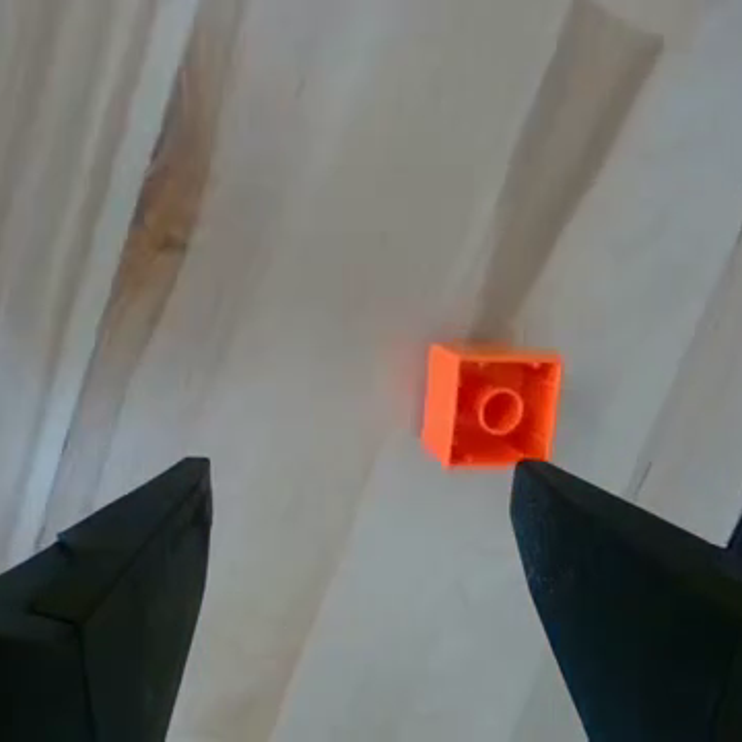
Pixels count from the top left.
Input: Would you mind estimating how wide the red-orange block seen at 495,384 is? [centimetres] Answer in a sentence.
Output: That'd be about 3.6 cm.
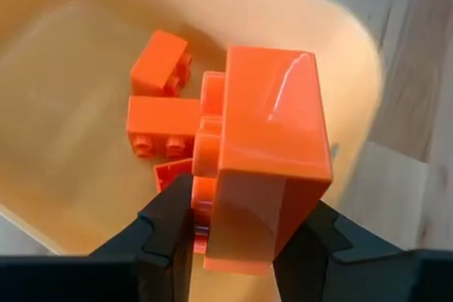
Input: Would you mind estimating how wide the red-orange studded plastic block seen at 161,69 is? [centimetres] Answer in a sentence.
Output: That'd be about 3.0 cm.
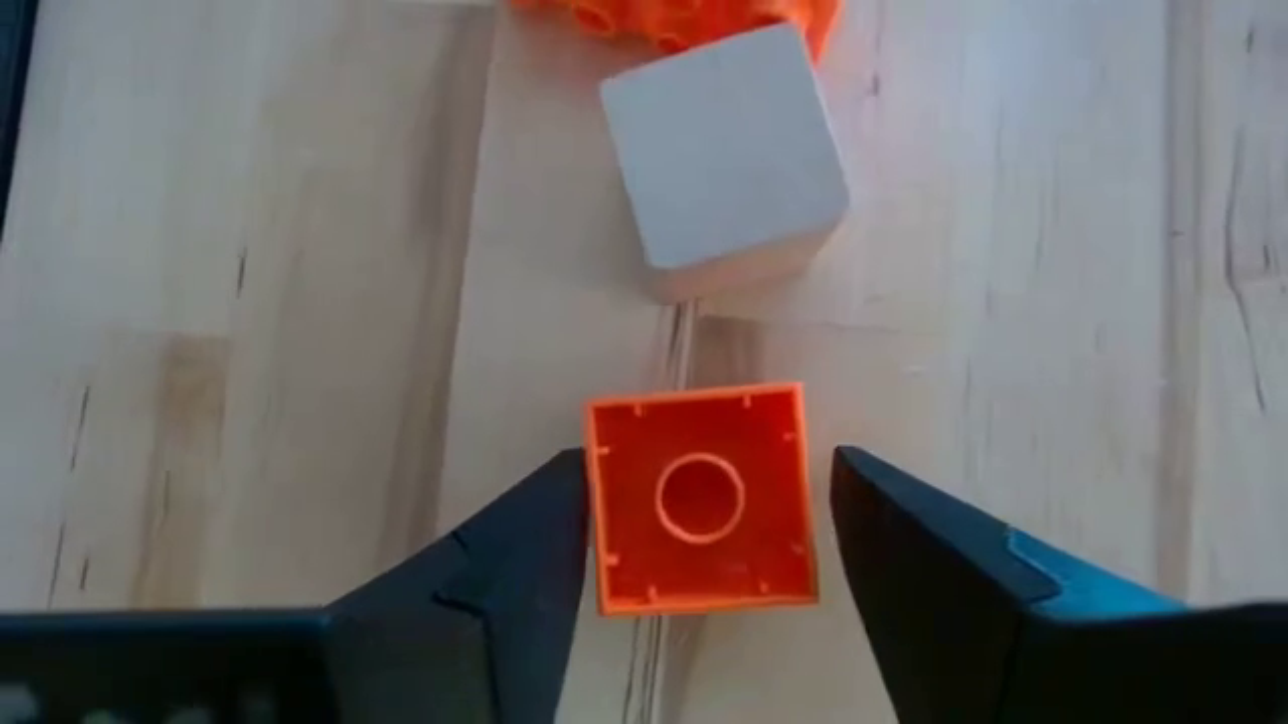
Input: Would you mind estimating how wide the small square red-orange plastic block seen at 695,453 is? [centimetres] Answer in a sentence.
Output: That'd be about 3.1 cm.
